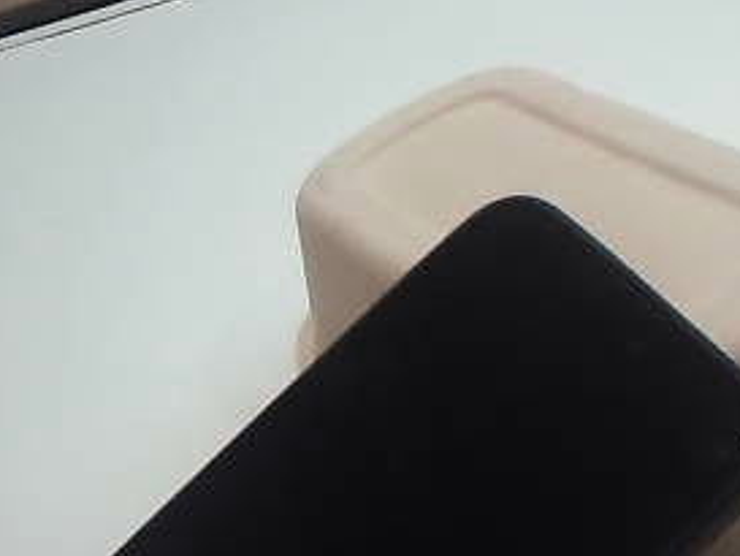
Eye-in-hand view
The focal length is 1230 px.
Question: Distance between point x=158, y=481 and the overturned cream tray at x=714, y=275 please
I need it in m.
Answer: 0.167

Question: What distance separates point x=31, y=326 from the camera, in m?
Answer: 0.429

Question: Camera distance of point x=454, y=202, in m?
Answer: 0.297

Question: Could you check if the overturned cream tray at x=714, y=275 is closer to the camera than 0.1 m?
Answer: no

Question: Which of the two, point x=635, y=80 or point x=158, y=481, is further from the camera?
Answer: point x=635, y=80

